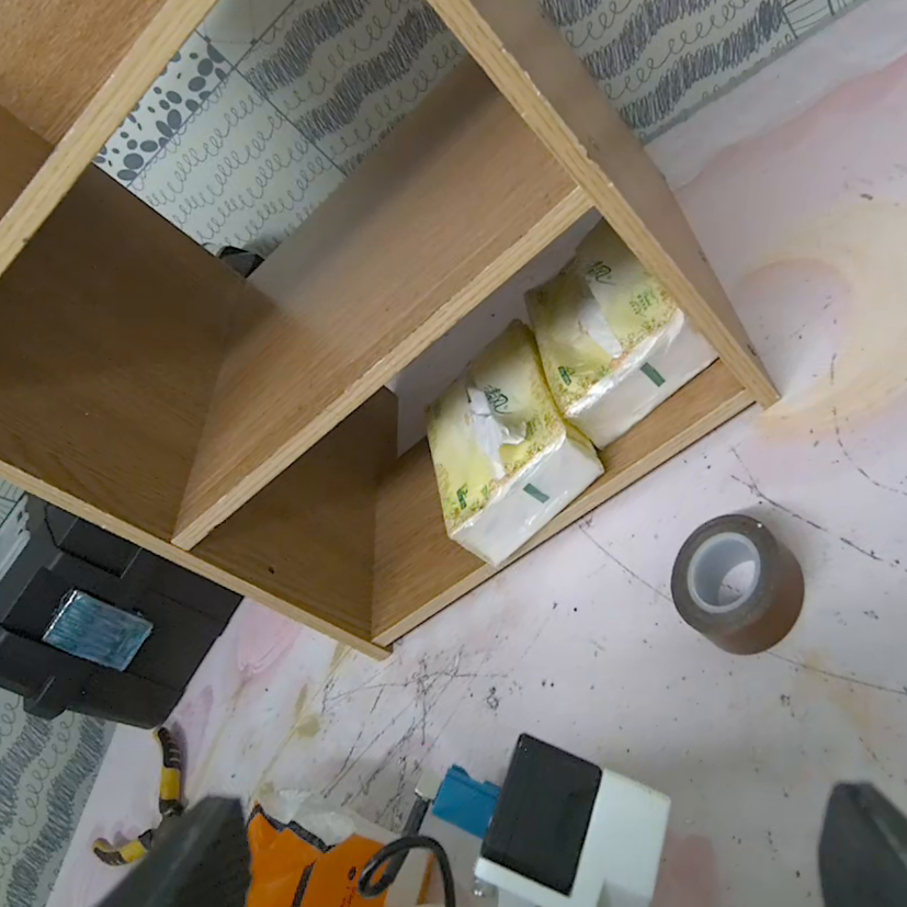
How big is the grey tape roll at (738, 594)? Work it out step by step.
Real size ≈ 5.3 cm
Edge pixels: (694, 627), (779, 543)
Size in the image = √((779 − 694)² + (627 − 543)²) = 120 px
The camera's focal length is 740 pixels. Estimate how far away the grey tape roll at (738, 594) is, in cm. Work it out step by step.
Depth = focal length × real size / size in the image = 740 × 5.3 / 120 = 32.7 cm
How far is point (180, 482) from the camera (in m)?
0.45
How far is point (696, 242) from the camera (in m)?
0.52
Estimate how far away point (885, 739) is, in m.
0.29
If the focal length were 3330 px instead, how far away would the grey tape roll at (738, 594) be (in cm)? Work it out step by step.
Depth = focal length × real size / size in the image = 3330 × 5.3 / 120 = 147.1 cm
